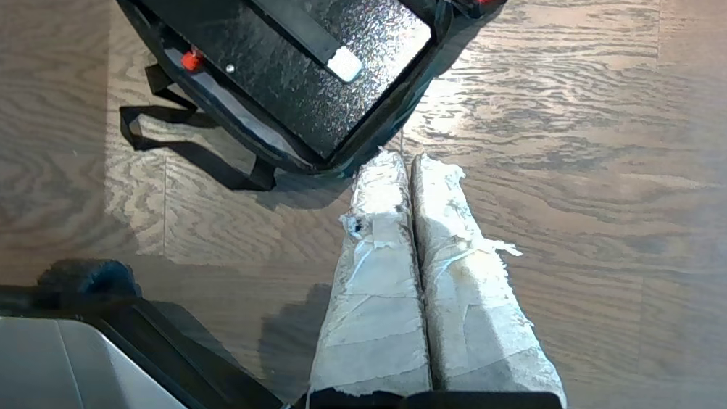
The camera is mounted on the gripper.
camera depth of the surface at (694,193) ... 58.3 centimetres.
more remote of the surface at (368,126) and the surface at (34,178) ... The surface at (34,178).
the surface at (617,326) z-depth ... 59.1 centimetres.
range to the surface at (721,170) ... 58.2 centimetres.
distance from camera to the surface at (598,312) ... 59.1 centimetres.
